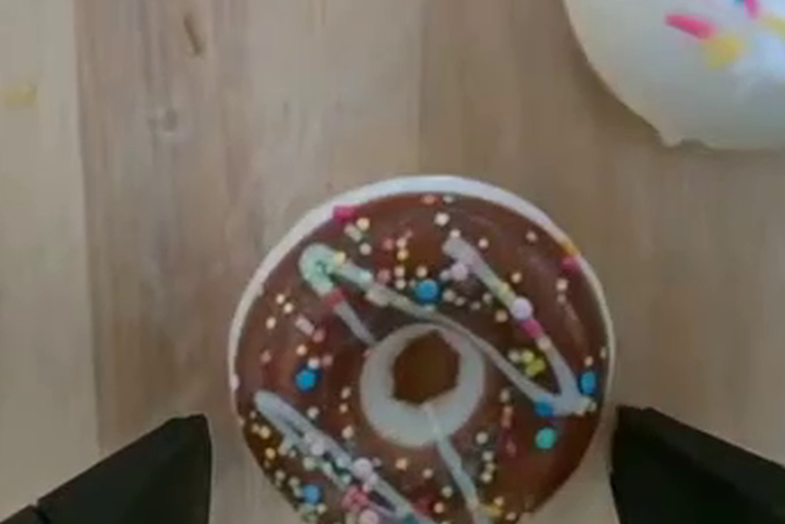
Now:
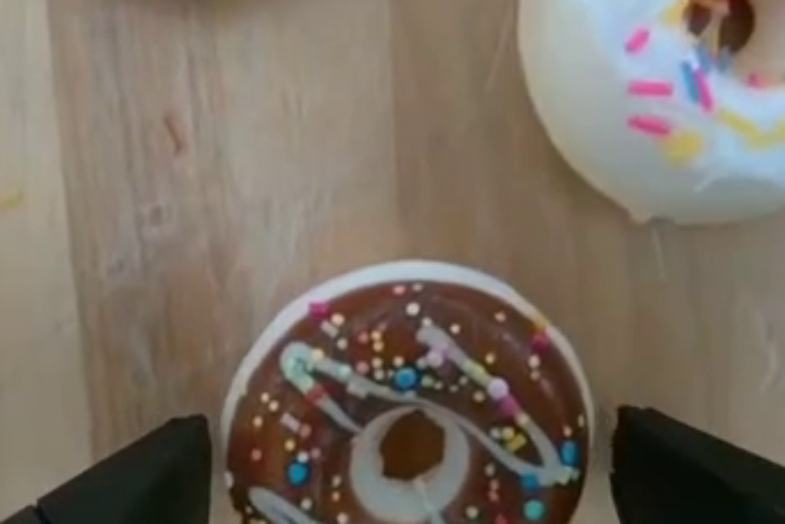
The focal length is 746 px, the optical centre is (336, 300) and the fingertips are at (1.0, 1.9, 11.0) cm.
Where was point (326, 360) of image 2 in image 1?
[347, 265]
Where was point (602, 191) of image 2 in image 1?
[633, 110]
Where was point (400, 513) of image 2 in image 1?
[407, 434]
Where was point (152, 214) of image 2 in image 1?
[166, 118]
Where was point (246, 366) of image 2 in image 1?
[264, 267]
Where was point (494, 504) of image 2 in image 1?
[506, 430]
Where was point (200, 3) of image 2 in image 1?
out of view
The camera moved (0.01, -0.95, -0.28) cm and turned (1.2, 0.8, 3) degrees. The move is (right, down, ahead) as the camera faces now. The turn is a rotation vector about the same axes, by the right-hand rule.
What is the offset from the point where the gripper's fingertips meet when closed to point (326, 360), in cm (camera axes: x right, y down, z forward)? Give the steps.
Match in image 1: (347, 265)
Lens distortion: small
With the camera's turn undone = (347, 265) rotated by (-1.2, -0.8, -3) degrees = (335, 280)
Disparity in y = 280 - 360 = -80 px
Pixels from centre = 280 - 300 = -20 px
Depth = (focal length * move down - pixels from centre * move ahead) / disparity = (746 * (-0.95) - (-20) * (-0.28)) / (-80) = (-708.7 - 5.6) / (-80) = -714.3 / (-80) = 8.9 cm
Right of the camera = (x - centre x) * depth / focal length = (326 - 336) * 8.9 / 746 = -0.1 cm
Down from the camera = (y - centre y) * depth / focal length = (360 - 300) * 8.9 / 746 = 0.7 cm
Offset = (right, down, depth) - fingertips = (-0.1, 0.7, 8.9) - (1.0, 1.9, 11.0) = (-1.1, -1.2, -2.1) cm
Between the fingers? no
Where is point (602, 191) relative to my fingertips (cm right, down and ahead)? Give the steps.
Match in image 1: (633, 110)
Lens distortion: small
With the camera's turn undone = (633, 110) rotated by (-1.2, -0.8, -3) degrees = (610, 113)
Disparity in y = 113 - 191 = -78 px
Pixels from centre = 113 - 300 = -187 px
Depth = (focal length * move down - pixels from centre * move ahead) / disparity = (746 * (-0.95) - (-187) * (-0.28)) / (-78) = (-708.7 - 52.36) / (-78) = -761.06 / (-78) = 9.8 cm
Right of the camera = (x - centre x) * depth / focal length = (602 - 336) * 9.8 / 746 = 3.5 cm
Down from the camera = (y - centre y) * depth / focal length = (191 - 300) * 9.8 / 746 = -1.4 cm
Offset = (right, down, depth) - fingertips = (3.5, -1.4, 9.8) - (1.0, 1.9, 11.0) = (2.5, -3.3, -1.2) cm
Between the fingers? no
